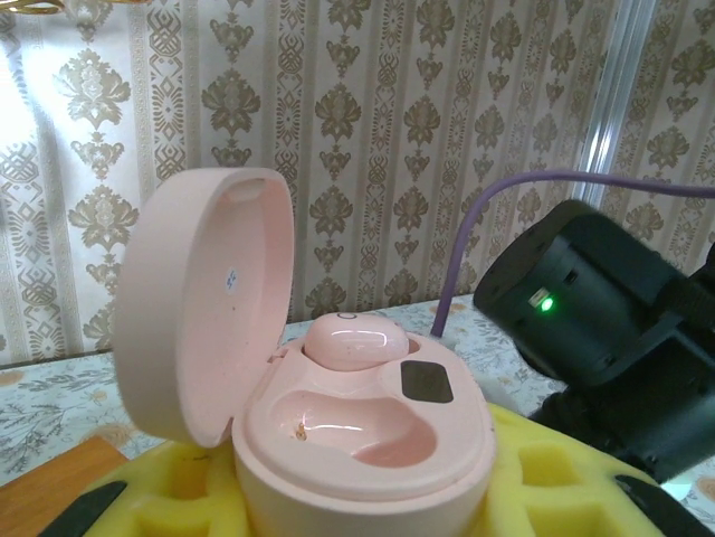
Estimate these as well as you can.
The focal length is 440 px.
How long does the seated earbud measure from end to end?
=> Approximately 2.1cm
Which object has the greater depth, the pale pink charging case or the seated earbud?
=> The seated earbud
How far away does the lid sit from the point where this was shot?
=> Approximately 6.6cm
